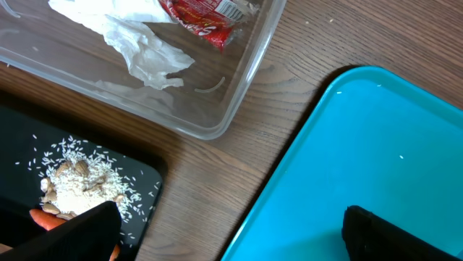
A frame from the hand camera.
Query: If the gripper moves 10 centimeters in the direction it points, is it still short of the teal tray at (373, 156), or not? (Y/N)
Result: Y
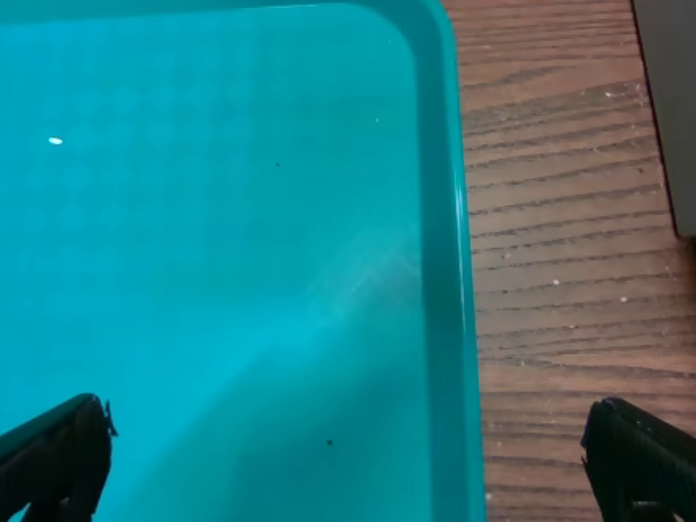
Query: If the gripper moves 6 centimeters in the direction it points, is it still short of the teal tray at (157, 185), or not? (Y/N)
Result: Y
